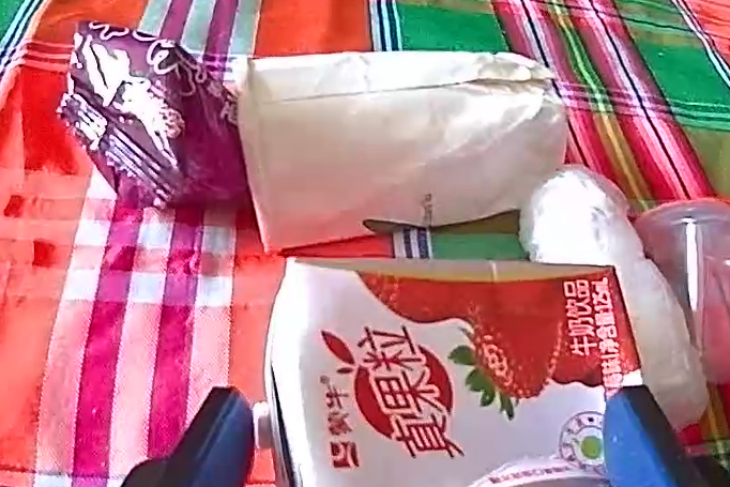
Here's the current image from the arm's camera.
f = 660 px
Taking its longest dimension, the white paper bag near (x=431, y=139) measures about 8 cm.
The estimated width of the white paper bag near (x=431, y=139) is 4 cm.
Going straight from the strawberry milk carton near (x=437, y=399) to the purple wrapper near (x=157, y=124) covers 8 cm.
